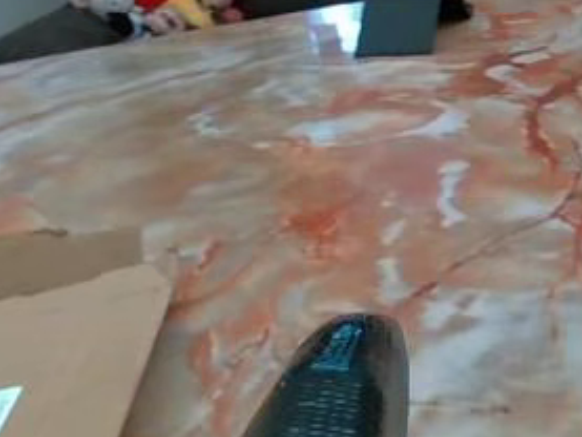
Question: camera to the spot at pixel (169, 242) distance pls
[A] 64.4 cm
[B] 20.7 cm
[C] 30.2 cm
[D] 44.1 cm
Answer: D

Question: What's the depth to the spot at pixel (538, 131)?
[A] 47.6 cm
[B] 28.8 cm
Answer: A

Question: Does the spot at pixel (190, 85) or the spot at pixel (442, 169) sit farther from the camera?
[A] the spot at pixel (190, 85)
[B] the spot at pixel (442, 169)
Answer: A

